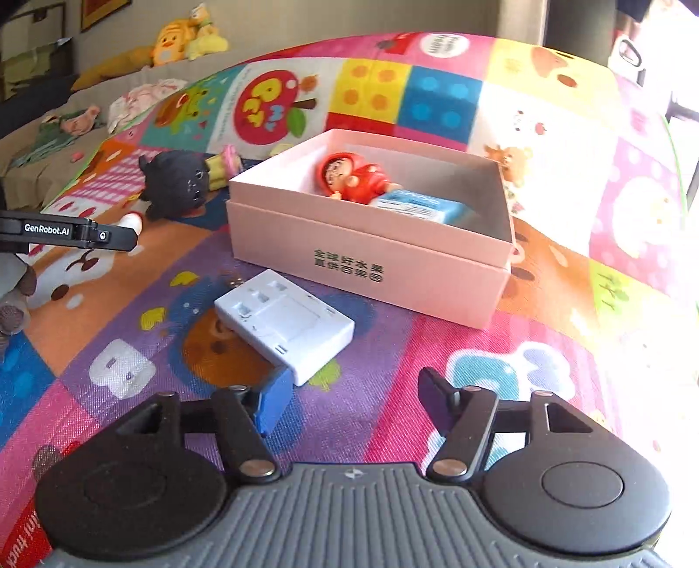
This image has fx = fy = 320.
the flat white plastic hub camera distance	18.3 centimeters
